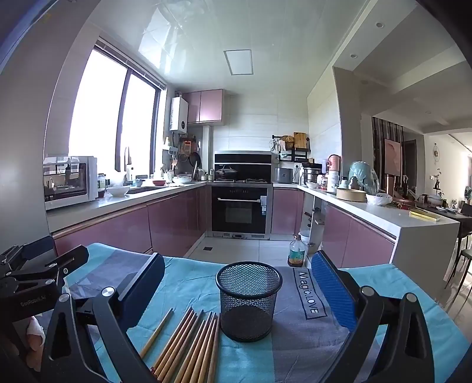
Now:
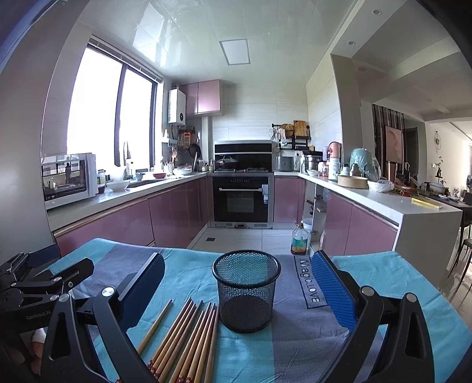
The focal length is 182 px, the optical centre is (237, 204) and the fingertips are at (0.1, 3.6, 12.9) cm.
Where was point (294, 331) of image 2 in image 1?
[293, 340]
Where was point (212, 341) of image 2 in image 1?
[213, 350]
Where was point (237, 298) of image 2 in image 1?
[238, 308]
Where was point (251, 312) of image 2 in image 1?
[252, 322]
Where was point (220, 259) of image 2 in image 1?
[223, 270]
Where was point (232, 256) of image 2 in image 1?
[234, 267]
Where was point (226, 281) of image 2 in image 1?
[229, 292]
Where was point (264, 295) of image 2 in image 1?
[266, 306]
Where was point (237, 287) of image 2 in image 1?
[240, 297]
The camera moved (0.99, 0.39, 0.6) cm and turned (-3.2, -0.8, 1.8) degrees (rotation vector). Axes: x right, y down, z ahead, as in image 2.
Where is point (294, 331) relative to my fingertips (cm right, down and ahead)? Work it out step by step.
Match in image 1: (293, 340)
Lens distortion: too large to triangulate
Estimated depth ≈ 20.3 cm
Right of the camera ≈ 8.1 cm
Down from the camera ≈ 18.2 cm
Offset = (right, down, depth) - fingertips = (8.1, 18.2, 20.3) - (0.1, 3.6, 12.9) = (8.0, 14.6, 7.4) cm
If I closed now, would that point be between the fingertips? no
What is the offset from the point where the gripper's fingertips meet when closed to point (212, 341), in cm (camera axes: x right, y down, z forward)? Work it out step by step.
Match in image 1: (213, 350)
Lens distortion: too large to triangulate
Estimated depth ≈ 19.1 cm
Right of the camera ≈ -3.4 cm
Down from the camera ≈ 18.6 cm
Offset = (right, down, depth) - fingertips = (-3.4, 18.6, 19.1) - (0.1, 3.6, 12.9) = (-3.5, 15.0, 6.2) cm
If I closed now, would that point be between the fingertips? no
